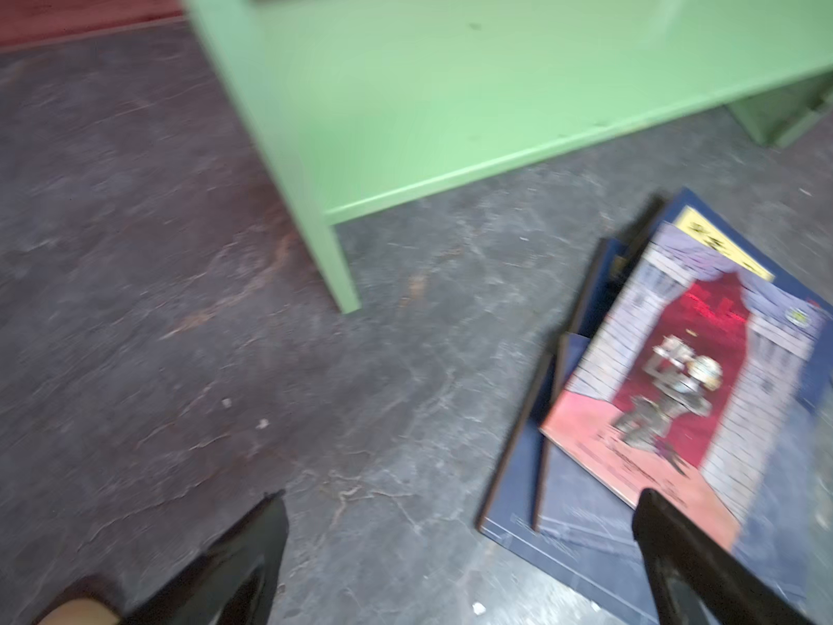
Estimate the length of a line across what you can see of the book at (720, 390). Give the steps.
Actual span ≈ 17.2 cm
Edge pixels: (587, 356), (813, 414)
Span in pixels = sqrt((813 - 587)^2 + (414 - 356)^2) = 233 px
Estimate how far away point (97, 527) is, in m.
0.211
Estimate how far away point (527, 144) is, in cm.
18.7
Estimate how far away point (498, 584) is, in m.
0.229
